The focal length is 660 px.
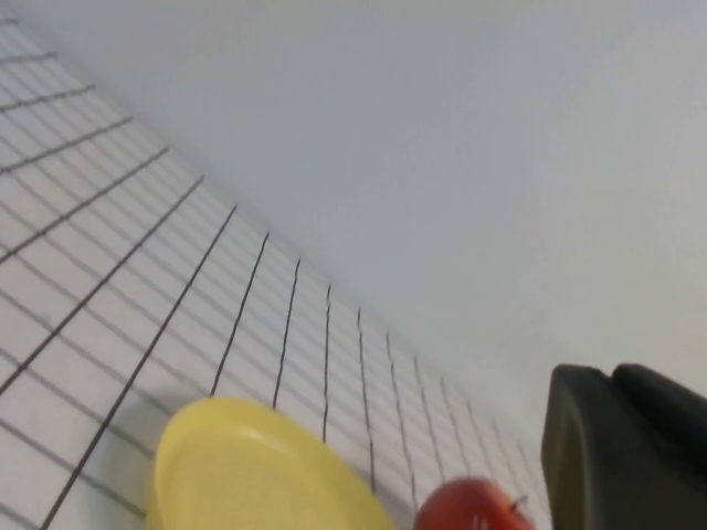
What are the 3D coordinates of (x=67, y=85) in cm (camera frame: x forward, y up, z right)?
(66.3, 18.6, -27.7)

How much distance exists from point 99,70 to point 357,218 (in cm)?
31.8

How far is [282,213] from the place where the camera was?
0.770 metres

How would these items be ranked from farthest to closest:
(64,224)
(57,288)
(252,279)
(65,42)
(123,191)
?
(65,42) → (252,279) → (123,191) → (64,224) → (57,288)

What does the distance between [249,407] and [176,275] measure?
0.157m

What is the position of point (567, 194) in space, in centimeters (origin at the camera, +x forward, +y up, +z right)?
(76.1, 9.0, 24.8)

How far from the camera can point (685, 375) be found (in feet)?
2.808

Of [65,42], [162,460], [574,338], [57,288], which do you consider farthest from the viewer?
[574,338]

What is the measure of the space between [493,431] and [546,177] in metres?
0.311

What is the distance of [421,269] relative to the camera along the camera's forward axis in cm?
79.9

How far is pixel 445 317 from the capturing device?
822 millimetres

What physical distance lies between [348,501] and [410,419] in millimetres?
228

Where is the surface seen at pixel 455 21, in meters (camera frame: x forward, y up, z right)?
(0.686, 0.259, 0.109)

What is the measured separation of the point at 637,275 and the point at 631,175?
12.8 centimetres

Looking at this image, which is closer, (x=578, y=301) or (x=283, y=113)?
(x=283, y=113)

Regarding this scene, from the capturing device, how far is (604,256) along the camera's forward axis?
794 mm

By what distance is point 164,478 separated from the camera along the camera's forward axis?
329mm

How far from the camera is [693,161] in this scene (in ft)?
2.444

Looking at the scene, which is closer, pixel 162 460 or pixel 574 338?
pixel 162 460

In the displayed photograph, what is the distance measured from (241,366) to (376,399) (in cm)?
18.0

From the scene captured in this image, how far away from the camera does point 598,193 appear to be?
2.496 ft

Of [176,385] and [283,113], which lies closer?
[176,385]

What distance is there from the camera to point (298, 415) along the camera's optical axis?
0.492m
